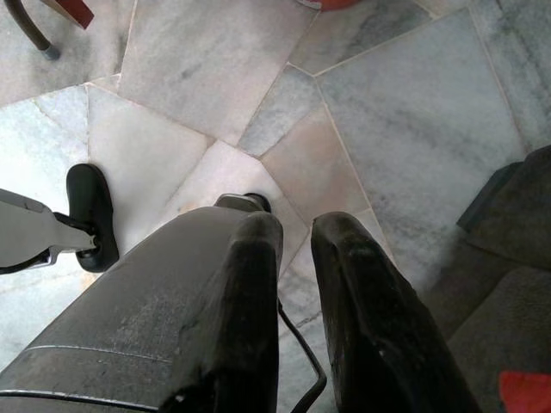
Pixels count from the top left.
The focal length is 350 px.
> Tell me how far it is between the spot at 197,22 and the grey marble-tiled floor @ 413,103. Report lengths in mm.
405 millimetres
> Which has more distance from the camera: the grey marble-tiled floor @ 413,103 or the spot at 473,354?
the grey marble-tiled floor @ 413,103
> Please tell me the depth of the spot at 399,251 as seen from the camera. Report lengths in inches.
25.3 inches
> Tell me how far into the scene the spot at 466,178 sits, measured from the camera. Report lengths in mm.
628 millimetres
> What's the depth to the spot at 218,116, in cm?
61.5 centimetres
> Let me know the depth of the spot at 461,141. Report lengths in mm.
620 millimetres
